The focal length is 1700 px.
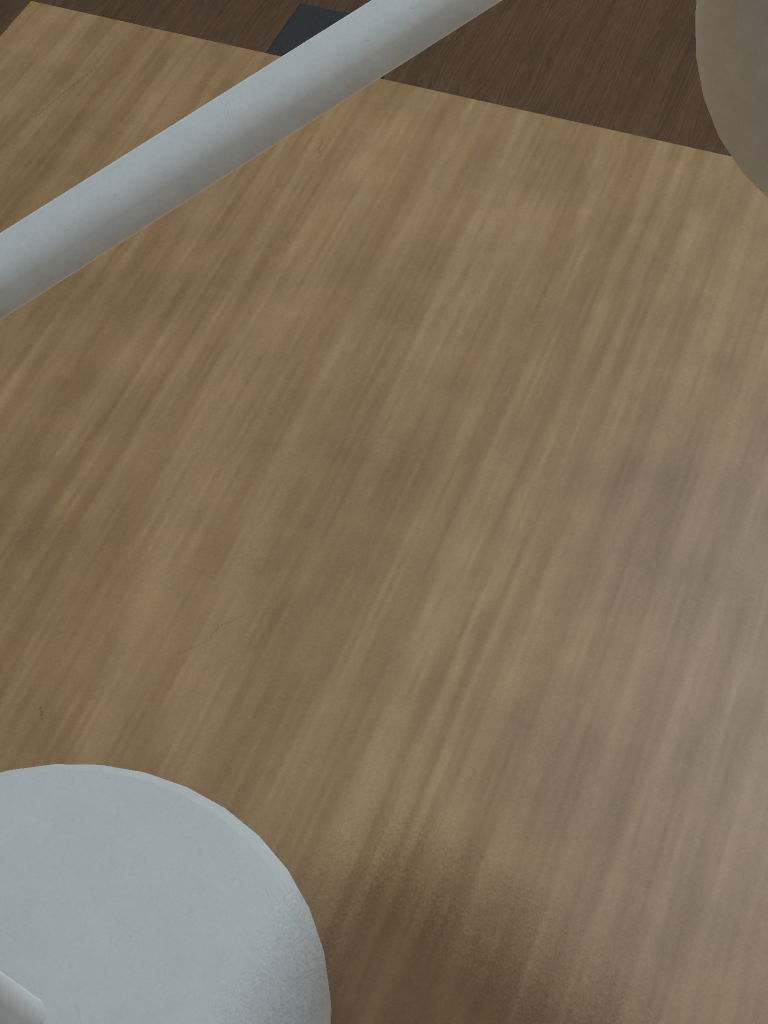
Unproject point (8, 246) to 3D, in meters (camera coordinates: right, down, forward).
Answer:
(-0.062, -0.044, 0.278)

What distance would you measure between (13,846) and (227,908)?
0.066 m

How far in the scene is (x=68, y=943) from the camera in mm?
473

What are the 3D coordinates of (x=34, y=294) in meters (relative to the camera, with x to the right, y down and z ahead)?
(-0.058, -0.036, 0.283)

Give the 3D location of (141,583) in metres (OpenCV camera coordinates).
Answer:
(-0.082, 0.024, 0.575)

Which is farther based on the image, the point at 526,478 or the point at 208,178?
the point at 526,478

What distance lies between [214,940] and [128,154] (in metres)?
0.260

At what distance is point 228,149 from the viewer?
0.286m

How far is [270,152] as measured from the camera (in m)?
0.721

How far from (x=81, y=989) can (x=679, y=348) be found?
328mm

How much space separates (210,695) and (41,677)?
0.183 ft

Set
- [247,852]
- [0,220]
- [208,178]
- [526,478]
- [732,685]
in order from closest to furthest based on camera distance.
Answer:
[208,178] < [247,852] < [732,685] < [526,478] < [0,220]

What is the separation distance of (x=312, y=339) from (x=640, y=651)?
183mm

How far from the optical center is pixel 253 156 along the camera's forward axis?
29.1cm

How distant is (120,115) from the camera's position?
737mm

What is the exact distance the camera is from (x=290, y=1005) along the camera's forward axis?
0.461 m

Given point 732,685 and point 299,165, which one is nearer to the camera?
point 732,685

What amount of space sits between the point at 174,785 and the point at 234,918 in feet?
0.162

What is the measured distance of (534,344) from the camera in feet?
2.121

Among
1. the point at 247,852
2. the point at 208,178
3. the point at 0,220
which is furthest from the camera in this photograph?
the point at 0,220

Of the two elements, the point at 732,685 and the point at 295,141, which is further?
the point at 295,141

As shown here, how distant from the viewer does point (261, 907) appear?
1.573ft

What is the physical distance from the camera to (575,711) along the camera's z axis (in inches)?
21.32
